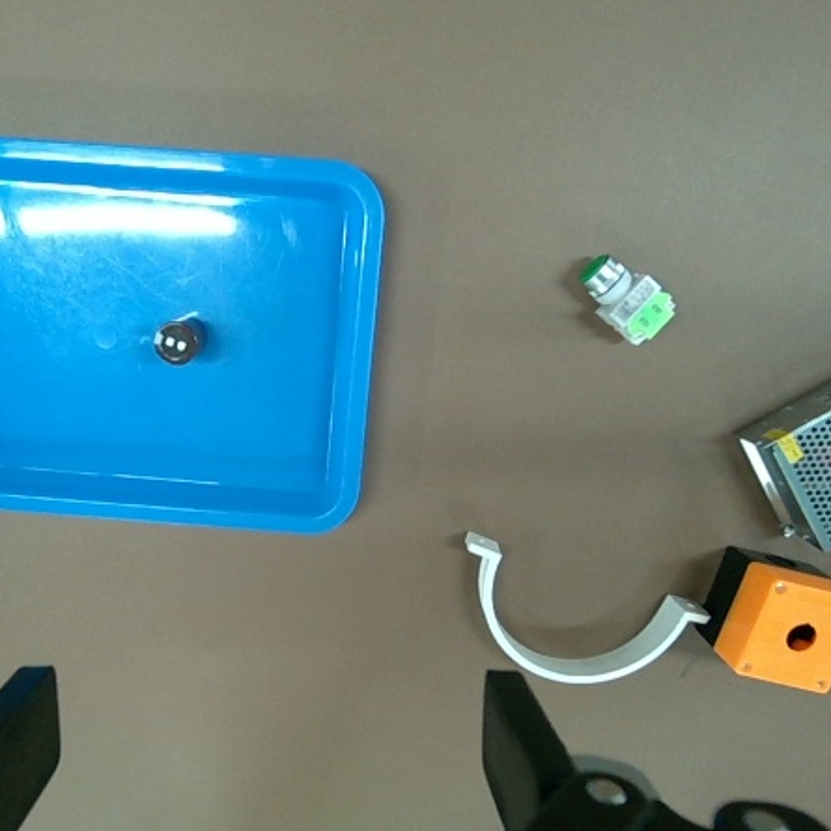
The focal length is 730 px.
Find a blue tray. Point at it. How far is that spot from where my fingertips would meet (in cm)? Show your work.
Where the fingertips would meet: at (270, 711), depth ~ 16.4 cm
Blue tray: at (51, 253), depth ~ 52.2 cm
Forward = object depth - fingertip depth = 52.2 - 16.4 = 35.8 cm
Right of the fingertips ~ -18.1 cm
Down from the fingertips ~ -19.6 cm
Straight-line distance = sqrt(forward**2 + right**2 + down**2) = sqrt(35.8**2 + (-18.1)**2 + (-19.6)**2) = 44.6 cm
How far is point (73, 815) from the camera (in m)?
0.645
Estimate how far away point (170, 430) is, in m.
0.553
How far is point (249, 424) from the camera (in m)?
0.551
